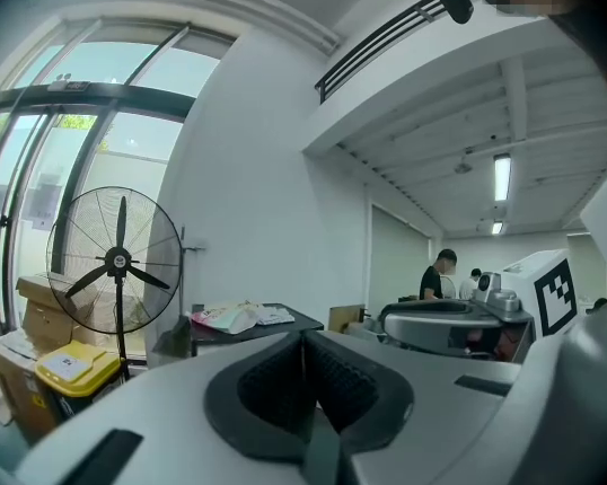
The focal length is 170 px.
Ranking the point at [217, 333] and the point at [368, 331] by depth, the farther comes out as the point at [368, 331].
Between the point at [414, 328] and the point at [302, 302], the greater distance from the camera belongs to the point at [302, 302].
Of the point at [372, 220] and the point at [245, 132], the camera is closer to the point at [245, 132].
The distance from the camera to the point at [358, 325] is 6.0ft.
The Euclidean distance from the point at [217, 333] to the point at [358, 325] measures 5.6ft.
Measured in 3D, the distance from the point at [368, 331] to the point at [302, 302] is 2.5ft.
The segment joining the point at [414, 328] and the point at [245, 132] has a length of 5.7ft.
